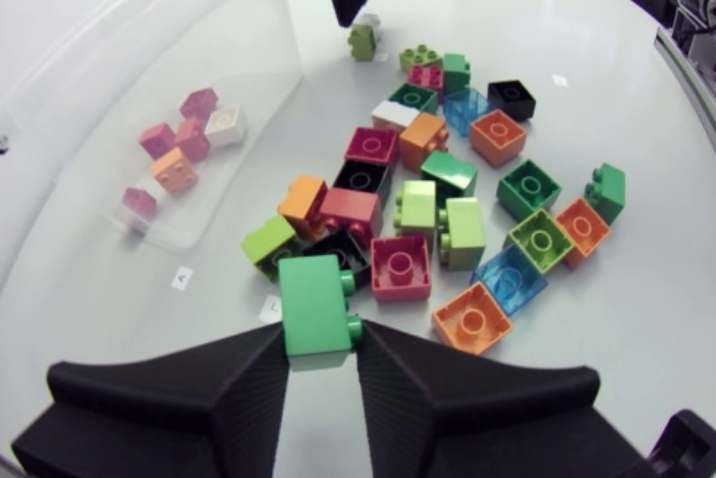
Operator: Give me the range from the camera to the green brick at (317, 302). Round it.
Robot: I'd estimate 10 cm.
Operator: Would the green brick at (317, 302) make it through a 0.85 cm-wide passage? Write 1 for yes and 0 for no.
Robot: 0
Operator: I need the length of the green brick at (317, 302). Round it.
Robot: Roughly 3 cm.
